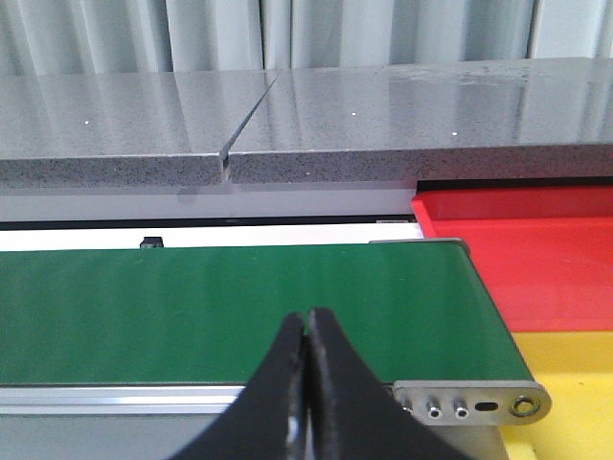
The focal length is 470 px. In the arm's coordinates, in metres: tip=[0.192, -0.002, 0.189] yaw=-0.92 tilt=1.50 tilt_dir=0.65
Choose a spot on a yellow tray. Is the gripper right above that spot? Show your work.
Yellow tray: pixel (575, 374)
Going straight down, the gripper lands: below the image
Offset right in the image ≈ 0.176 m
Offset up in the image ≈ 0.168 m
Image right, in the arm's axes = (cos(yaw), sin(yaw)) = (cos(-0.92), sin(-0.92)) = (0.606, -0.796)
Image up, in the arm's axes = (-sin(yaw), cos(yaw)) = (0.796, 0.606)
Move = offset right × image right + offset up × image up = 0.176 × (0.606, -0.796) + 0.168 × (0.796, 0.606) = (0.240, -0.038) m
Goal = tip + move = (0.192, -0.002) + (0.240, -0.038) = (0.432, -0.040) m
Distance to move = √(0.240² + (-0.038)²) = 0.243 m
Lined up (within 0.02 m)? 0.243 ≥ 0.02, so no
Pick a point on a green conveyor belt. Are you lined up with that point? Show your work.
Green conveyor belt: pixel (238, 307)
Going straight down, the gripper lands: below the image
Offset right in the image ≈ -0.055 m
Offset up in the image ≈ 0.171 m
Image right, in the arm's axes = (cos(yaw), sin(yaw)) = (cos(-0.92), sin(-0.92)) = (0.606, -0.796)
Image up, in the arm's axes = (-sin(yaw), cos(yaw)) = (0.796, 0.606)
Move = offset right × image right + offset up × image up = -0.055 × (0.606, -0.796) + 0.171 × (0.796, 0.606) = (0.103, 0.147) m
Goal = tip + move = (0.192, -0.002) + (0.103, 0.147) = (0.295, 0.145) m
Distance to move = √(0.103² + 0.147²) = 0.179 m
Lined up (within 0.02 m)? 0.179 ≥ 0.02, so no
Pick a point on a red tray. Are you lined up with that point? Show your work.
Red tray: pixel (536, 249)
Going straight down, the gripper lands: below the image
Offset right in the image ≈ 0.226 m
Offset up in the image ≈ 0.346 m
Image right, in the arm's axes = (cos(yaw), sin(yaw)) = (cos(-0.92), sin(-0.92)) = (0.606, -0.796)
Image up, in the arm's axes = (-sin(yaw), cos(yaw)) = (0.796, 0.606)
Move = offset right × image right + offset up × image up = 0.226 × (0.606, -0.796) + 0.346 × (0.796, 0.606) = (0.412, 0.030) m
Goal = tip + move = (0.192, -0.002) + (0.412, 0.030) = (0.604, 0.028) m
Distance to move = √(0.412² + 0.030²) = 0.413 m
Lined up (within 0.02 m)? 0.413 ≥ 0.02, so no
